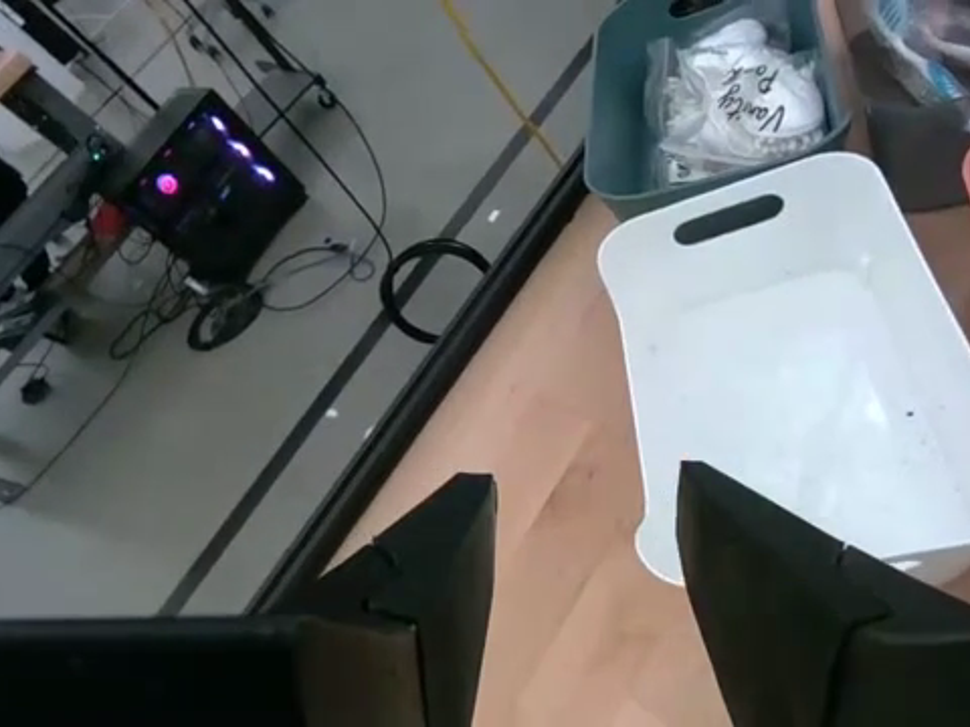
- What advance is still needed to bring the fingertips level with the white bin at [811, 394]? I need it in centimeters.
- 21.6 cm
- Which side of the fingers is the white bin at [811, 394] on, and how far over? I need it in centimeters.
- 13.8 cm to the right
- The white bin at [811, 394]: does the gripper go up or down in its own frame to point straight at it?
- down
